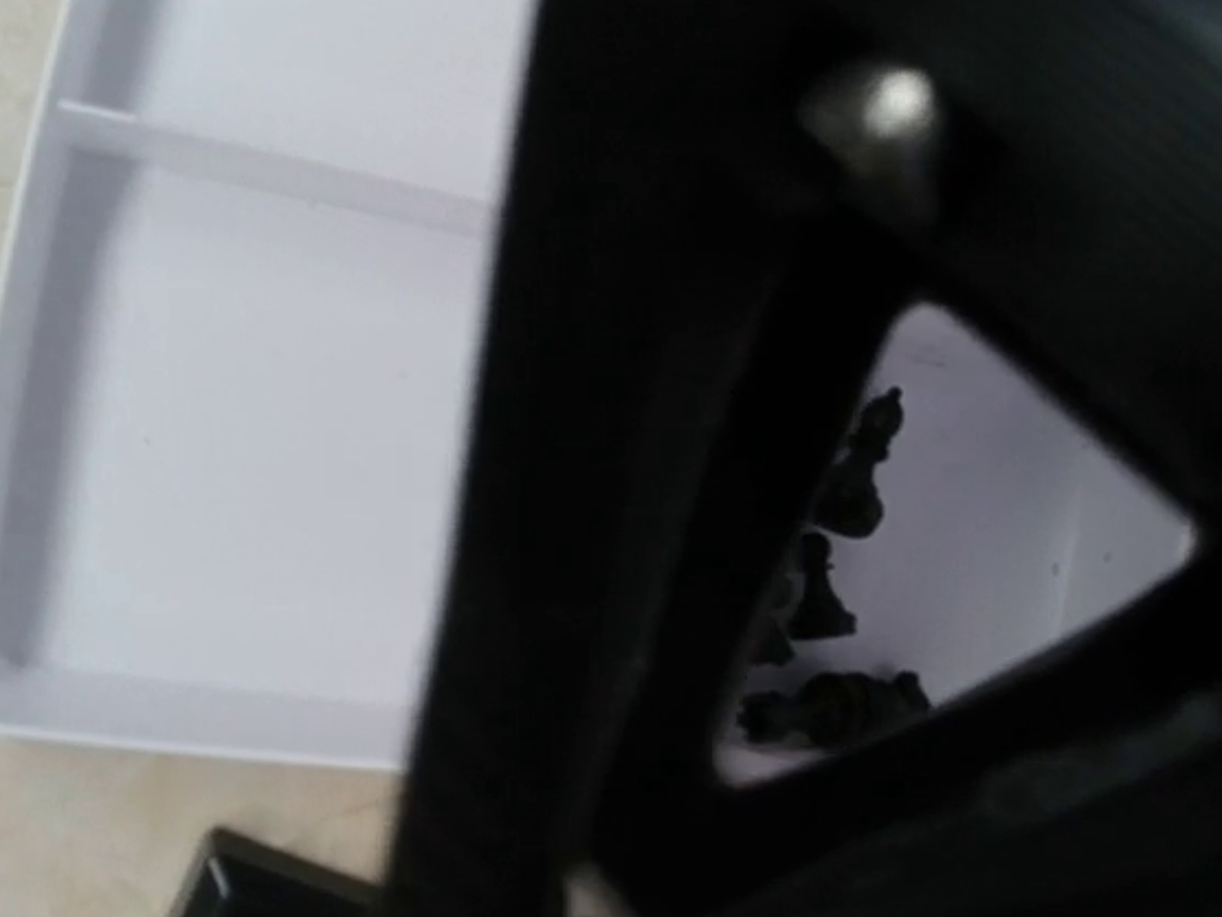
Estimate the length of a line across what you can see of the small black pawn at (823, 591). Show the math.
Real span: about 2.4 cm
Endpoints: (823, 535), (823, 638)
Apparent span = 638 - 535 = 103 px
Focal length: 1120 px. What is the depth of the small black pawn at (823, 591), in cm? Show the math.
Distance = focal length * real span / apparent span = 1120 * 2.4 / 103 = 26.1 cm
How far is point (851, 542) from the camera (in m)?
0.264
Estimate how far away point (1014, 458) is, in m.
0.282
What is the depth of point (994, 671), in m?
0.281
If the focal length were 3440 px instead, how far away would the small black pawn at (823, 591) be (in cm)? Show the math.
Distance = focal length * real span / apparent span = 3440 * 2.4 / 103 = 80.2 cm
